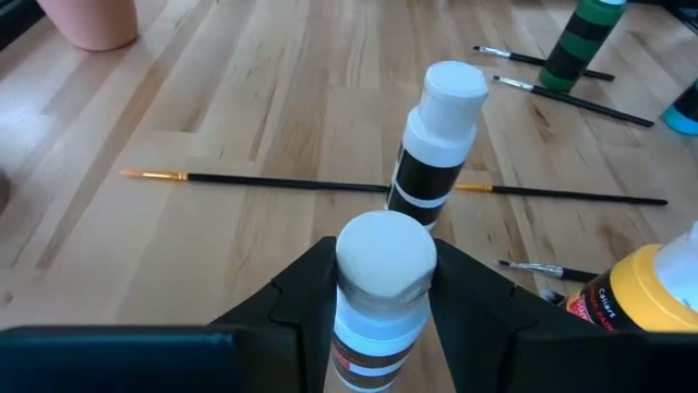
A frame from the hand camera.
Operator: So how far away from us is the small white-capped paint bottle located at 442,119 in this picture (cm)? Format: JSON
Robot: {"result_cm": 15.1}
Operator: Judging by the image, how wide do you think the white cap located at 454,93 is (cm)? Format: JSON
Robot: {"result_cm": 2.5}
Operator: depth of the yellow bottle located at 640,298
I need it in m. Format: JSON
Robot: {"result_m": 0.124}
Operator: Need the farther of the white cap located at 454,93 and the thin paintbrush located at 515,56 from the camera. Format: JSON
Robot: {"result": "thin paintbrush"}
